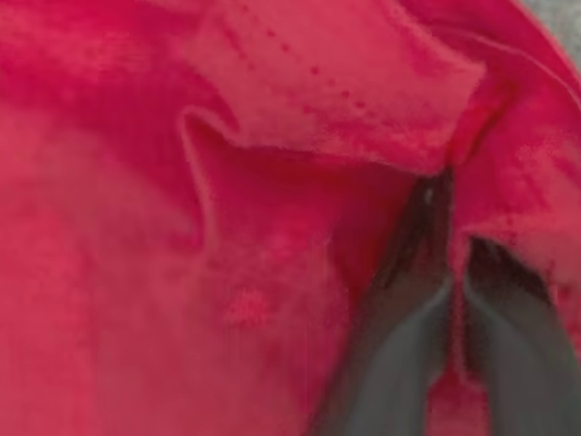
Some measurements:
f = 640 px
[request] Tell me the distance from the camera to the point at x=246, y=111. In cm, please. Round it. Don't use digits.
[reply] Nine centimetres.
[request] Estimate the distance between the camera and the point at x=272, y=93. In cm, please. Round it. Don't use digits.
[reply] Eight centimetres.
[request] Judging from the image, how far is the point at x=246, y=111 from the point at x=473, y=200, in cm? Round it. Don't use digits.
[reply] Three centimetres.
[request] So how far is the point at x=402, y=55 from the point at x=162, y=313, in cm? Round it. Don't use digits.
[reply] Five centimetres.
